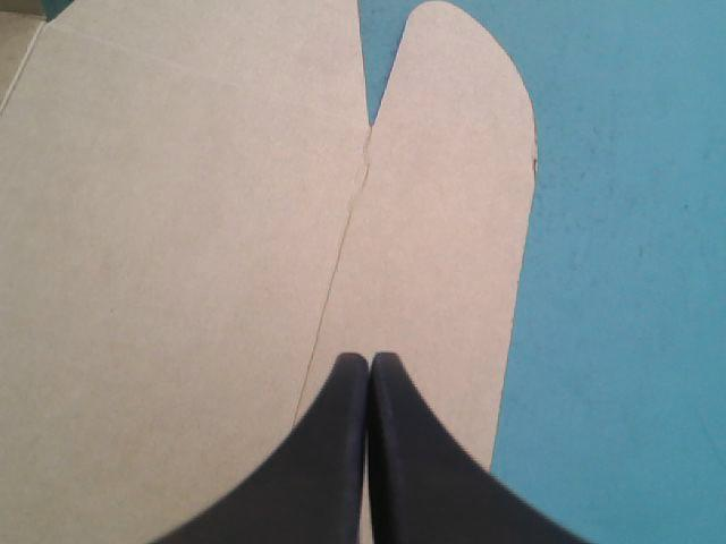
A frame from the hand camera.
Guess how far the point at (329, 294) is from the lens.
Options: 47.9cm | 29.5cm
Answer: 29.5cm
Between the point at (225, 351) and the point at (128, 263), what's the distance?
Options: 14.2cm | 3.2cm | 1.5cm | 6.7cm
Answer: 6.7cm
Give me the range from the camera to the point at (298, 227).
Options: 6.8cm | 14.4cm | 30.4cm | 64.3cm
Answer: 30.4cm
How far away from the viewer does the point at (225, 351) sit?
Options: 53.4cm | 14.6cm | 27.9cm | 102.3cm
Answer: 27.9cm
